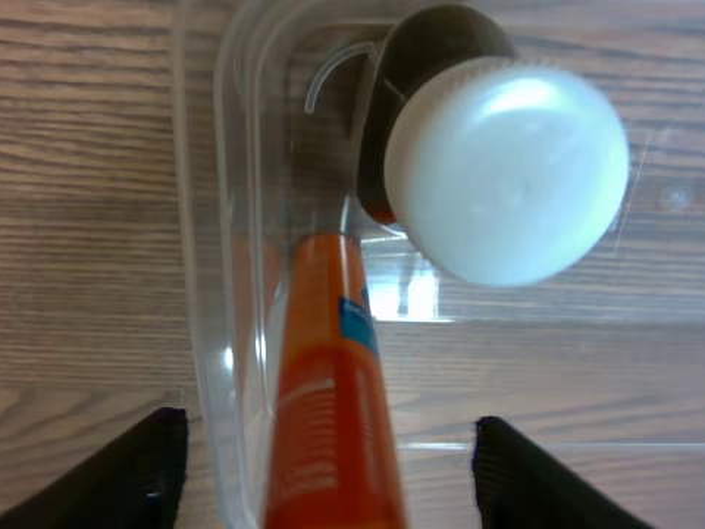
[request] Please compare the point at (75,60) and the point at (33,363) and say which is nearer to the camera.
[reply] The point at (75,60)
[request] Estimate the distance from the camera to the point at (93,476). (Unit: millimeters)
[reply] 64 mm
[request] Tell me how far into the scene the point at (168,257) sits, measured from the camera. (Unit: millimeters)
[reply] 185 mm
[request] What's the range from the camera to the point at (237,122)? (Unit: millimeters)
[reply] 165 mm
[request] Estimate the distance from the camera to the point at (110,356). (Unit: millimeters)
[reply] 202 mm
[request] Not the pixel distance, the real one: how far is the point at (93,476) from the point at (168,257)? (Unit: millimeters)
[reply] 130 mm
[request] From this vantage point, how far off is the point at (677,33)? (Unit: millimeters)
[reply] 164 mm
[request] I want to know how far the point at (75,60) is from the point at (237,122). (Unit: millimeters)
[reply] 56 mm
